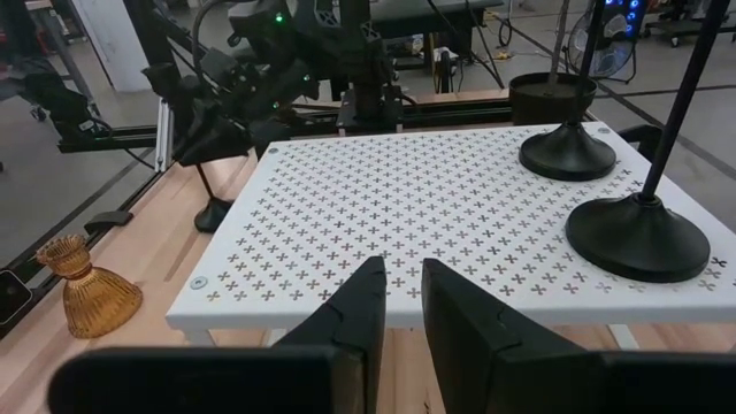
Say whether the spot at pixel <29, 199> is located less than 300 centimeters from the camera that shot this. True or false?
true
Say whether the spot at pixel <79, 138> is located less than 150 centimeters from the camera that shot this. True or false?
true
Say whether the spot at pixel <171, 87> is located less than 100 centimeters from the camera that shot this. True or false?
true
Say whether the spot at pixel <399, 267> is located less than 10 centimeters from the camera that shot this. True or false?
false
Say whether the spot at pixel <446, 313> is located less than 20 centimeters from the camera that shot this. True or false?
true
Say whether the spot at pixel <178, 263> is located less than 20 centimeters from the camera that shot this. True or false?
false
